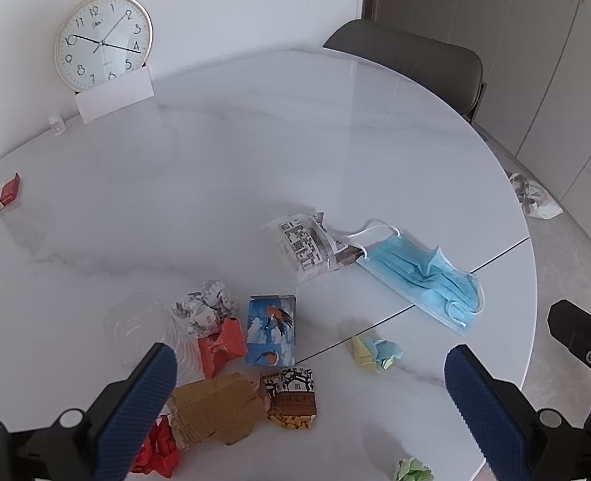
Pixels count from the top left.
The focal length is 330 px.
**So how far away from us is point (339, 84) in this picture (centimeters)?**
70.5 cm

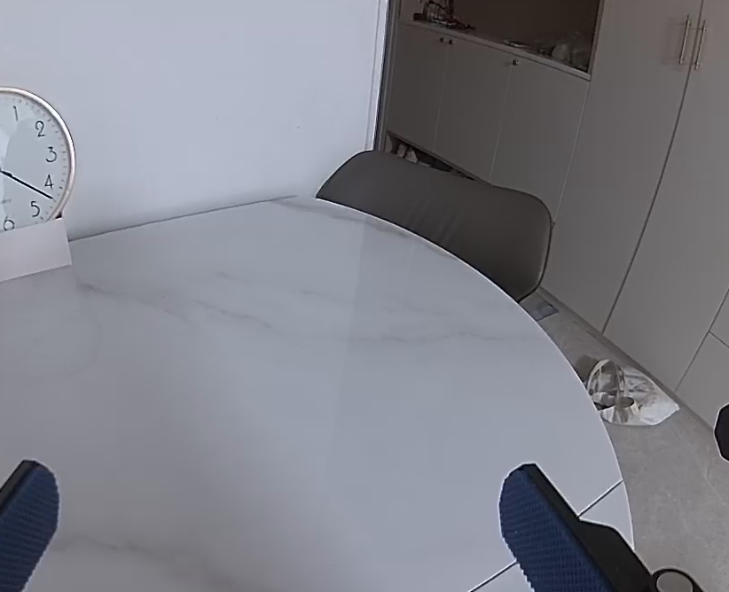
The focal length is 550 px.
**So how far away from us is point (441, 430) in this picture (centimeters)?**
60.8 cm

